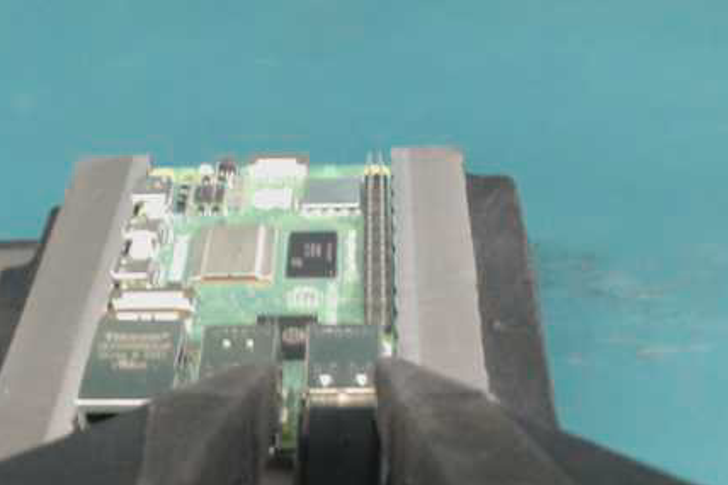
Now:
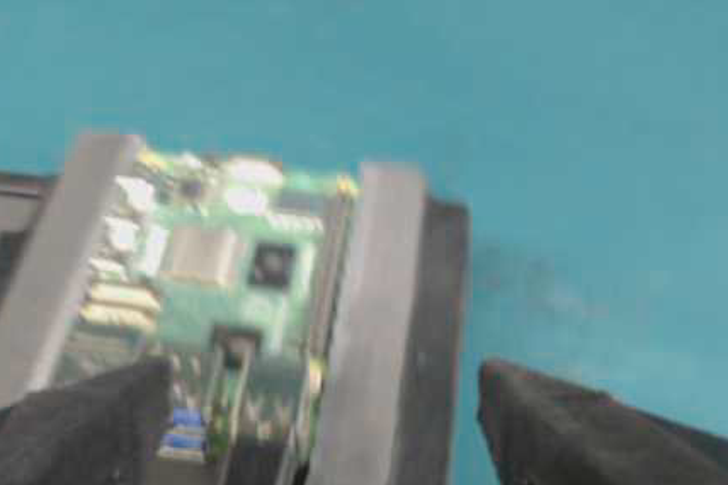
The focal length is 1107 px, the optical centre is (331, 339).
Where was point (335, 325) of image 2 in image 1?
[395, 299]
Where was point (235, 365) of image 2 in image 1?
[293, 355]
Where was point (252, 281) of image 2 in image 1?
[292, 271]
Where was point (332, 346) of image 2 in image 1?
[396, 318]
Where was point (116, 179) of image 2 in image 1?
[125, 195]
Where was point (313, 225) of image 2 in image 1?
[349, 209]
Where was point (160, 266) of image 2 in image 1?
[187, 270]
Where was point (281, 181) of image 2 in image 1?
[305, 172]
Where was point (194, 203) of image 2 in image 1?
[214, 206]
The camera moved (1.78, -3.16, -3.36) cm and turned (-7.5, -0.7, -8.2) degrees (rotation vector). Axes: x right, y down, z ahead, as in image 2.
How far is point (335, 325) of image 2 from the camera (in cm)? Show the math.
In image 1: (395, 299)
Lens distortion: small
With the camera's turn undone = (395, 299) rotated by (7.5, 0.7, 8.2) degrees = (425, 164)
Disparity in y = 164 - 325 = -161 px
Pixels from centre = 164 - 339 = -175 px
Depth = (focal length * move down - pixels from centre * move ahead) / disparity = (1107 * (-3.16) - (-175) * (-3.36)) / (-161) = (-3498.12 - 588) / (-161) = -4086.12 / (-161) = 25.4 cm
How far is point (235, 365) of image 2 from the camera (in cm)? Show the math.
In image 1: (293, 355)
Lens distortion: small
With the camera's turn undone = (293, 355) rotated by (7.5, 0.7, 8.2) degrees = (315, 205)
Disparity in y = 205 - 365 = -160 px
Pixels from centre = 205 - 339 = -134 px
Depth = (focal length * move down - pixels from centre * move ahead) / disparity = (1107 * (-3.16) - (-134) * (-3.36)) / (-160) = (-3498.12 - 450.24) / (-160) = -3948.36 / (-160) = 24.7 cm
